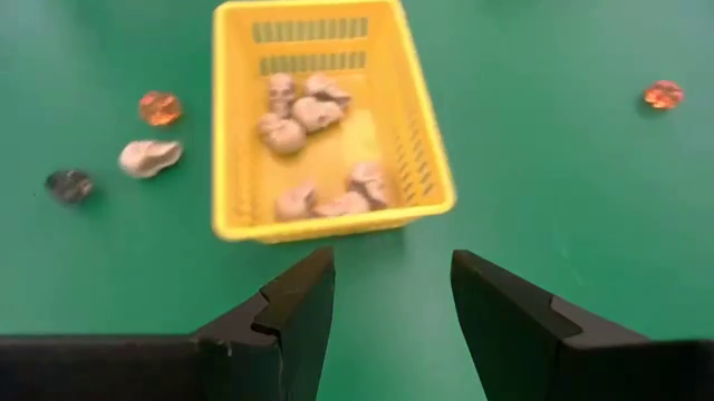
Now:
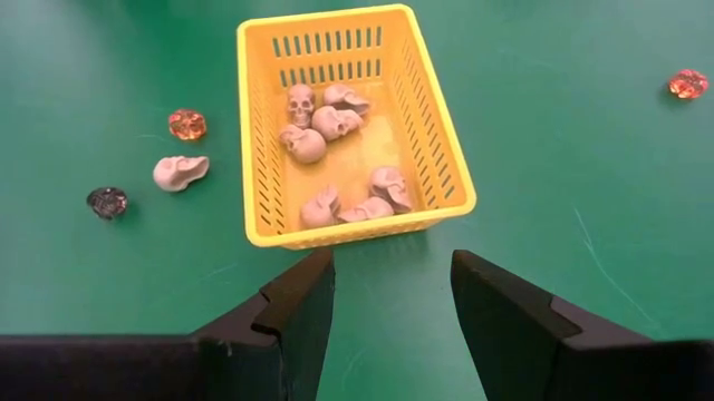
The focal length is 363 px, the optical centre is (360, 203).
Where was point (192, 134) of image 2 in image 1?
[163, 119]
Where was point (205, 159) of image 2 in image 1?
[177, 146]
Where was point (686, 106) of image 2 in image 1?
[661, 116]
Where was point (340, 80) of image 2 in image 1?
[323, 71]
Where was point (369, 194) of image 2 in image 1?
[347, 189]
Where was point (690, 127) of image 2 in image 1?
[663, 137]
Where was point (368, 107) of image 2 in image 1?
[350, 100]
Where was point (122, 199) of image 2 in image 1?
[84, 184]
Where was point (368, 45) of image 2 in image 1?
[353, 36]
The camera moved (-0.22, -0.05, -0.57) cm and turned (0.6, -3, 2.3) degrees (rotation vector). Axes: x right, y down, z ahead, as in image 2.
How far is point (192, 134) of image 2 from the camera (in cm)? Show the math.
Same point in image 1: (163, 119)
Lens distortion: small
Without the rotation = (163, 119) rotated by (-0.6, 3, -2.3) degrees = (184, 133)
Disparity in x = 184 − 192 = -8 px, too small to triangulate
Estimated depth ≈ 25.3 cm
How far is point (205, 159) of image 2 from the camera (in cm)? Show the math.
Same point in image 1: (177, 146)
Lens distortion: small
Without the rotation = (177, 146) rotated by (-0.6, 3, -2.3) degrees = (199, 158)
Disparity in x = 199 − 205 = -6 px, too small to triangulate
Estimated depth ≈ 24.1 cm
